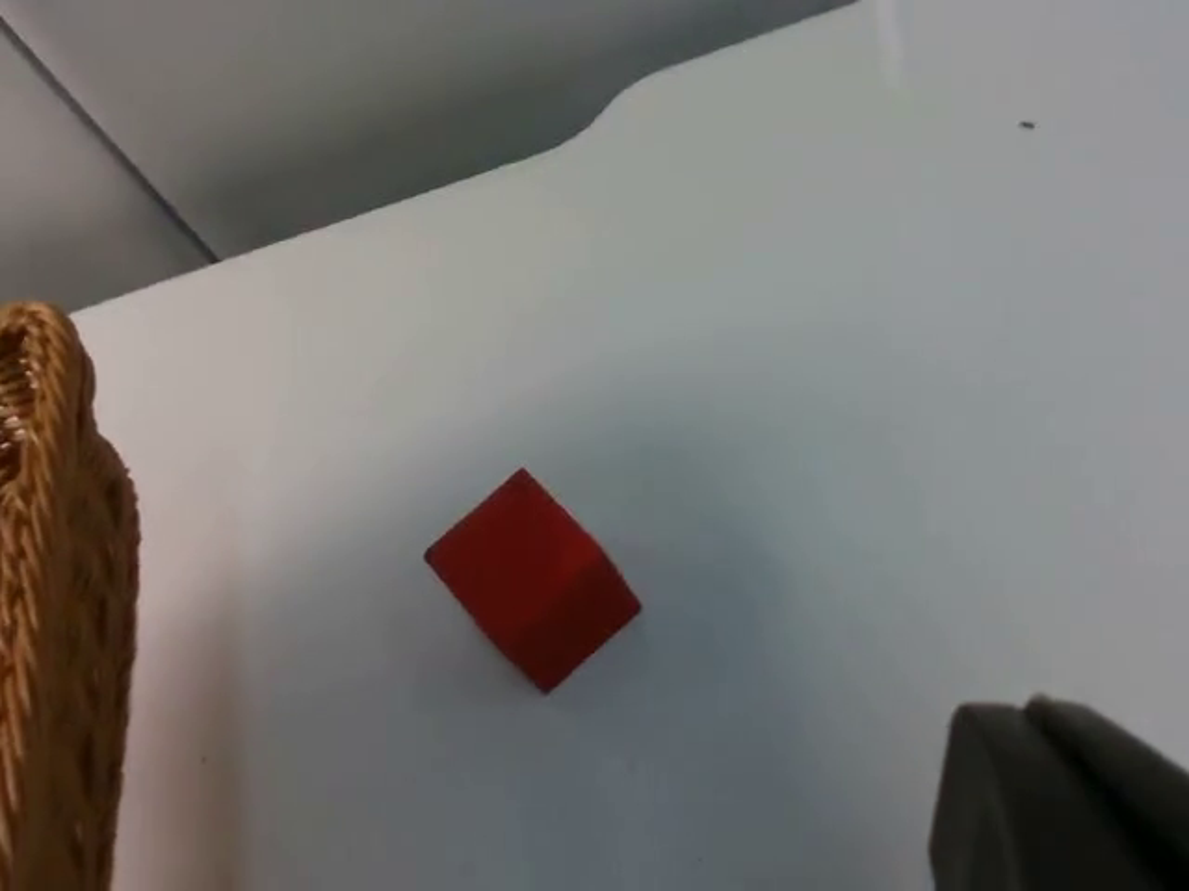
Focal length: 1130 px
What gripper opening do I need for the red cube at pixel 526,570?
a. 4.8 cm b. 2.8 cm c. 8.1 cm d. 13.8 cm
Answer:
a
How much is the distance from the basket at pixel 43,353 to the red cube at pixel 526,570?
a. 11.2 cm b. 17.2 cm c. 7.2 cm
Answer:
b
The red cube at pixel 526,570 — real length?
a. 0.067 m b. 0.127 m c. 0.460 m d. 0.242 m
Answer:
a
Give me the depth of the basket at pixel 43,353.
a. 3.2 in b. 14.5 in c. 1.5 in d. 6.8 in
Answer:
b
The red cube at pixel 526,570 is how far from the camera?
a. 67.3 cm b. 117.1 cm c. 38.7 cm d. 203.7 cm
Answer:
c
